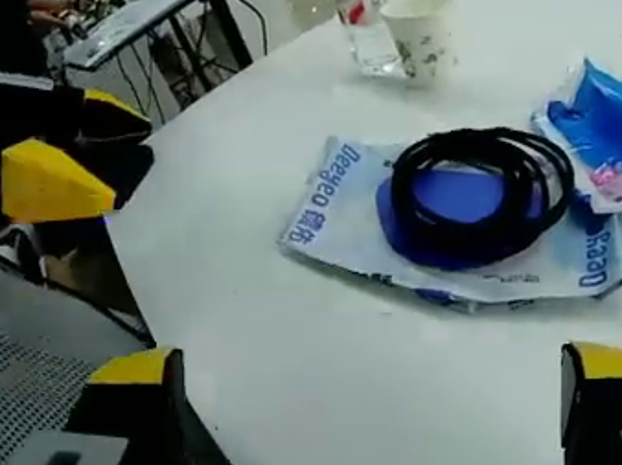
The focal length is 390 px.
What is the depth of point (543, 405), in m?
0.15
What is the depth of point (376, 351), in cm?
19.0
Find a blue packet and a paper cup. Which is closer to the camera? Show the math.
Blue packet: pixel (345, 214), depth ≈ 26.0 cm
Paper cup: pixel (420, 37), depth ≈ 31.6 cm
Depths: 26.0 < 31.6
Answer: blue packet
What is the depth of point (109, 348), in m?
0.20
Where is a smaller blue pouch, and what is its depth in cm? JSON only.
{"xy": [611, 131], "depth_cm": 22.6}
